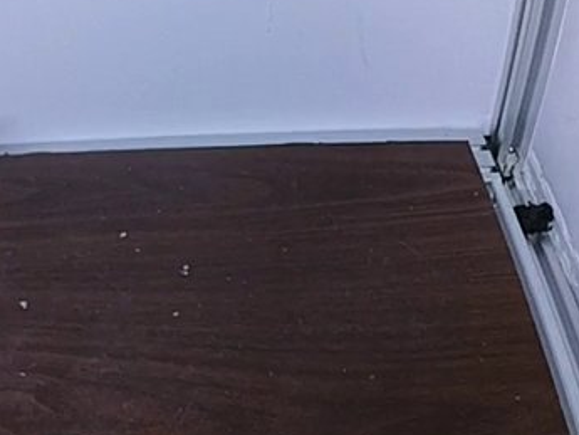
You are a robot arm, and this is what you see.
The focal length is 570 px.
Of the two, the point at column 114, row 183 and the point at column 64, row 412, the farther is the point at column 114, row 183.
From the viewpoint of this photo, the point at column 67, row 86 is 46 cm away.
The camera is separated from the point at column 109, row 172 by 44 cm.
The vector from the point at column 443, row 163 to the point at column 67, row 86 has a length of 32 cm.
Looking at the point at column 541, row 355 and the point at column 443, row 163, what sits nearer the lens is the point at column 541, row 355.
